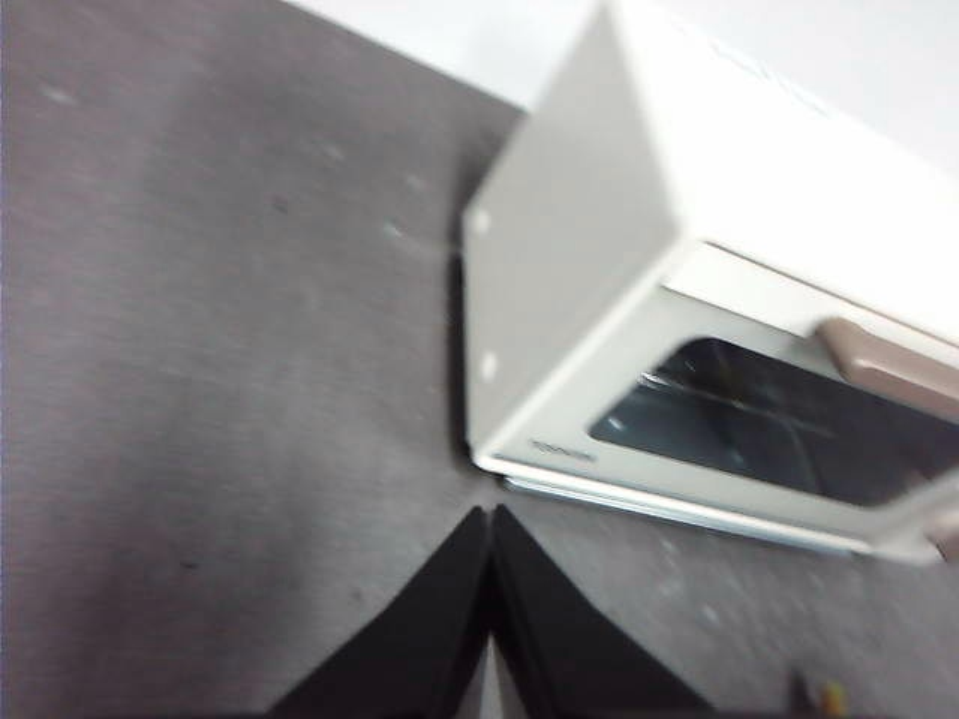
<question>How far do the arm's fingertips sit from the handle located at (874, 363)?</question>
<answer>Around 8.0 inches.</answer>
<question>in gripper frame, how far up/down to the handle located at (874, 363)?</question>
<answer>Down 0.9 inches.</answer>
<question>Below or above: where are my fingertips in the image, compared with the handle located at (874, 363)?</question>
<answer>Below.</answer>
